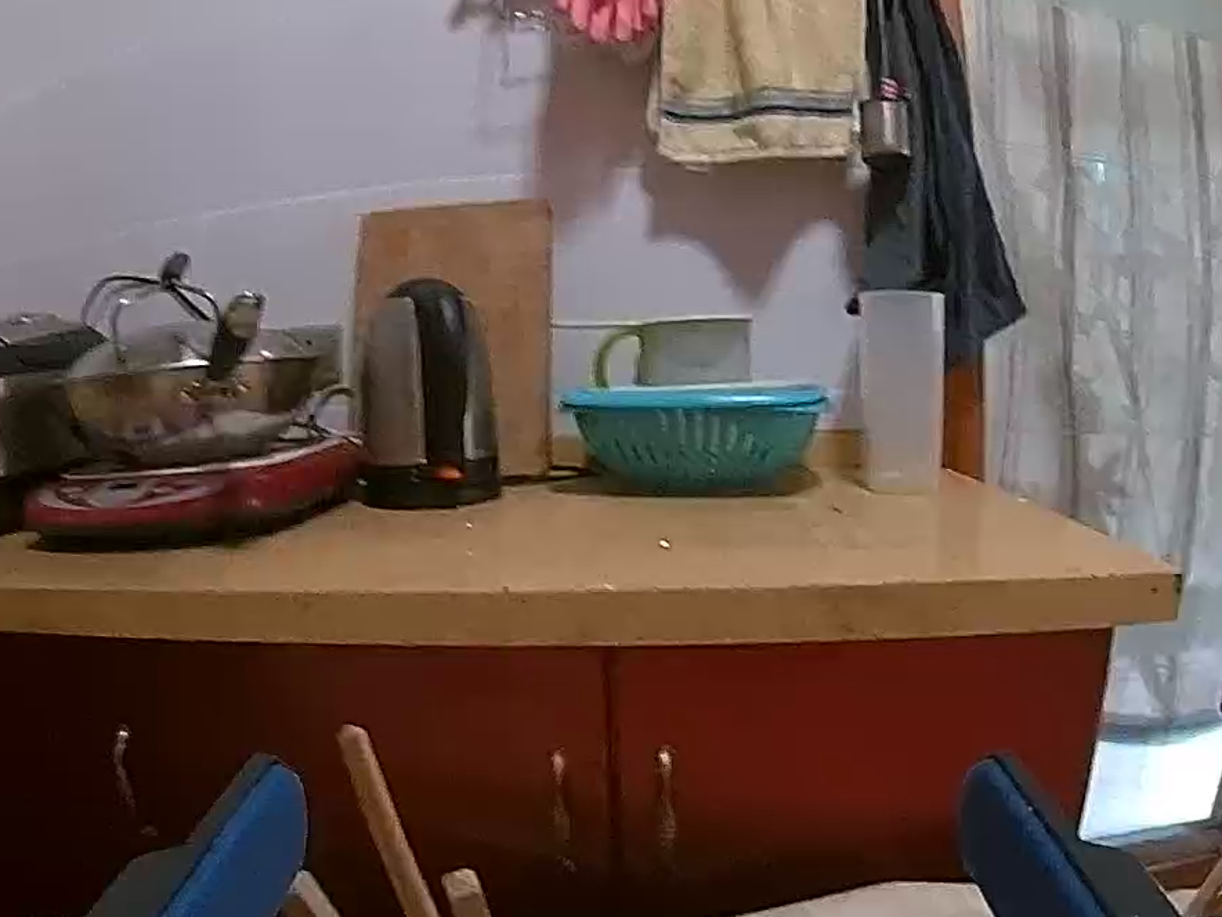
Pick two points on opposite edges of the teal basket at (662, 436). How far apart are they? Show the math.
Real span ≈ 22.6 cm
Opposite edges: (584, 440), (809, 438)
Span in the image = sqrt((809 - 584)^2 + (440 - 438)^2) = 225 px
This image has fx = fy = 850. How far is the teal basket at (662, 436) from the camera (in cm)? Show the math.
Depth = focal length * real span / span in the image = 850 * 22.6 / 225 = 85.4 cm
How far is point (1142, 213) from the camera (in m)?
1.192
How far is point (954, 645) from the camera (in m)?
0.541
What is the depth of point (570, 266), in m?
1.039
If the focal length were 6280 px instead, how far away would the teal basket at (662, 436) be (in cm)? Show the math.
Depth = focal length * real span / span in the image = 6280 * 22.6 / 225 = 630.8 cm
